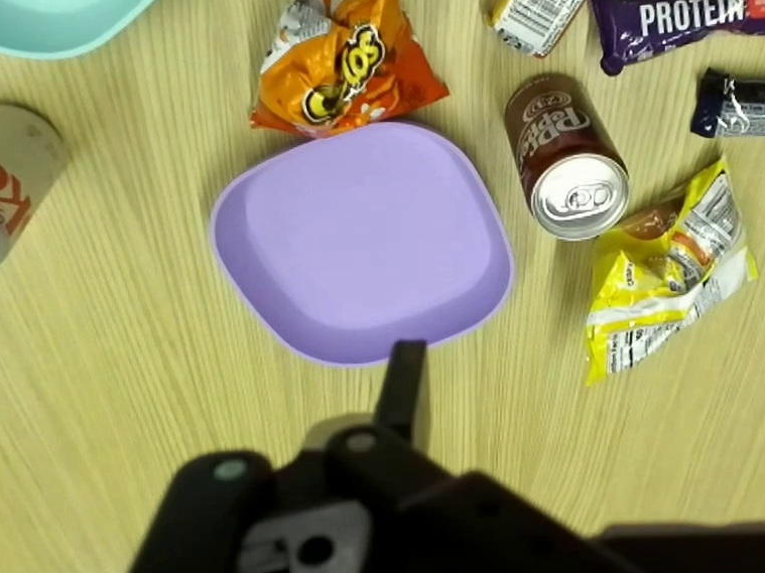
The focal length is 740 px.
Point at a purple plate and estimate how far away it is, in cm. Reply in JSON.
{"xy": [355, 227], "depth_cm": 51.2}
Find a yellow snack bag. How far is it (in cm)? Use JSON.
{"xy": [672, 257], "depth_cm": 50.8}
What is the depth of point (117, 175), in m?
0.47
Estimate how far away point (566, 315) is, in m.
0.58
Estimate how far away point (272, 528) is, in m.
0.11
